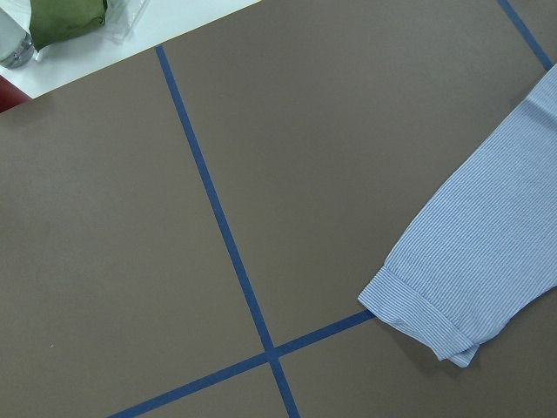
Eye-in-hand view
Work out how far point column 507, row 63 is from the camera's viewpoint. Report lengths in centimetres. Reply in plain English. Maybe 45.3cm.
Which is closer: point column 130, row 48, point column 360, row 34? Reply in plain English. Point column 360, row 34 sits closer.
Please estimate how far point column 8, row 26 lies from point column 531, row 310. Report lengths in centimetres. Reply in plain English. About 78.9cm.
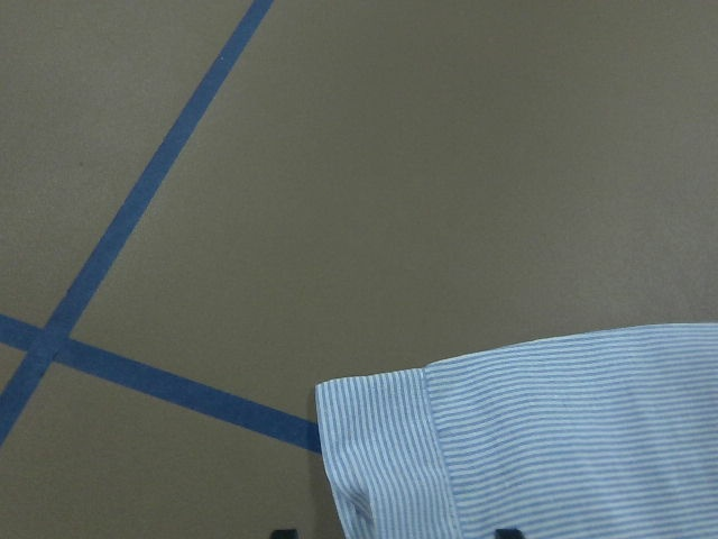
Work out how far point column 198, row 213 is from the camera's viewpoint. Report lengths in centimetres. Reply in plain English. Maybe 23.2cm.
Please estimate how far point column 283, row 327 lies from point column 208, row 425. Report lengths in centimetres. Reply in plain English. About 4.7cm.
